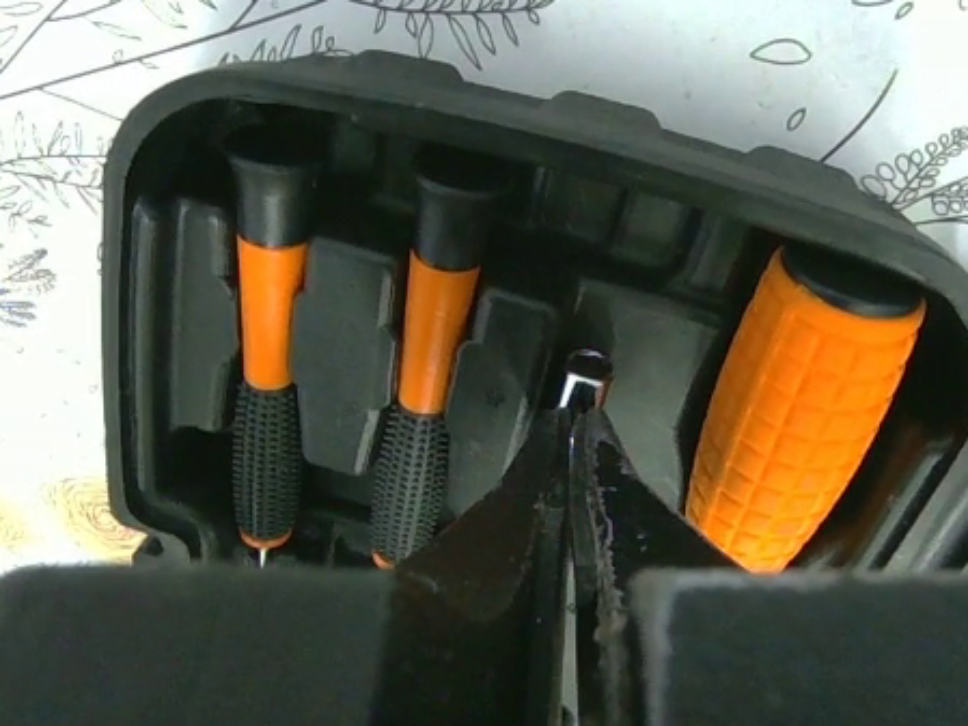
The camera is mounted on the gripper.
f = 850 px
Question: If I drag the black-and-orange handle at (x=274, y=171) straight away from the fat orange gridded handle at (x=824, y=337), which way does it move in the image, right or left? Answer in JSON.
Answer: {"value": "left"}

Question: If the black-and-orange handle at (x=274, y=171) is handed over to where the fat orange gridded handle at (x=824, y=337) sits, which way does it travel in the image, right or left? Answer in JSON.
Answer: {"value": "right"}

